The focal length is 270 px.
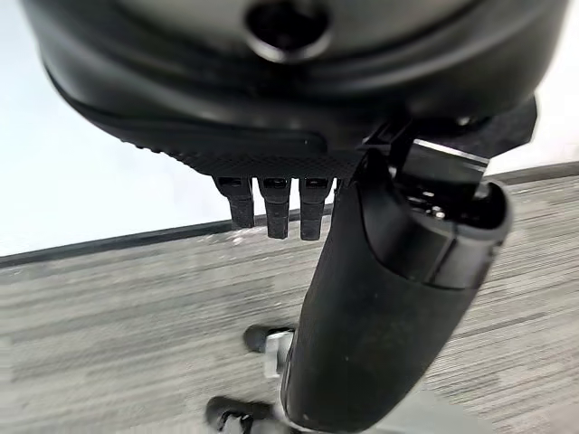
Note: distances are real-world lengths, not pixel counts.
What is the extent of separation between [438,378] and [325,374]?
25.60 inches

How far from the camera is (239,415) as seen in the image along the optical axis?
52.7 cm

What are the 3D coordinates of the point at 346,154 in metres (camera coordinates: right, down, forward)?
(0.012, -0.021, 0.077)

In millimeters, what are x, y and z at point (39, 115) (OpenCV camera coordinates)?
(-340, -145, 349)

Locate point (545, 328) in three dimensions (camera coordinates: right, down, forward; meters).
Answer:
(0.566, 0.236, 0.633)

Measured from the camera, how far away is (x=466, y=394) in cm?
58.1

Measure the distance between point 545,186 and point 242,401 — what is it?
89.4cm

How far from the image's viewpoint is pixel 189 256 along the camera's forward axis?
0.586 metres

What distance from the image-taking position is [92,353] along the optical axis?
20.86 inches

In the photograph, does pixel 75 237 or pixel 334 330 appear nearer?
pixel 334 330

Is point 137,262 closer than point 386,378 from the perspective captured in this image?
No

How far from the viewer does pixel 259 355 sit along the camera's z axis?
55.9cm

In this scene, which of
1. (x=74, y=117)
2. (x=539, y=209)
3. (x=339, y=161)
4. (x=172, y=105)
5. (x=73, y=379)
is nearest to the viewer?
(x=172, y=105)

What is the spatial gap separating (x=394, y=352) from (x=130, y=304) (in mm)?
630

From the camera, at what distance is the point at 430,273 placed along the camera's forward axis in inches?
2.02

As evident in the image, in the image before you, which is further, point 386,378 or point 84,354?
point 84,354

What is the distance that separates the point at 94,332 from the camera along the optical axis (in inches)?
21.16

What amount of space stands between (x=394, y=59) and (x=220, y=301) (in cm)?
59.3

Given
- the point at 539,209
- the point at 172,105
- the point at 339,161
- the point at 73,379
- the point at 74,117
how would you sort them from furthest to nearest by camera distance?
the point at 539,209 > the point at 73,379 > the point at 74,117 > the point at 339,161 > the point at 172,105

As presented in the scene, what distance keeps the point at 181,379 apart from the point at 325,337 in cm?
59.8

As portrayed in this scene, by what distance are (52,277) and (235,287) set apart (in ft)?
1.192

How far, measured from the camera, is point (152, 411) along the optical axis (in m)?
0.522

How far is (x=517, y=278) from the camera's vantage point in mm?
650
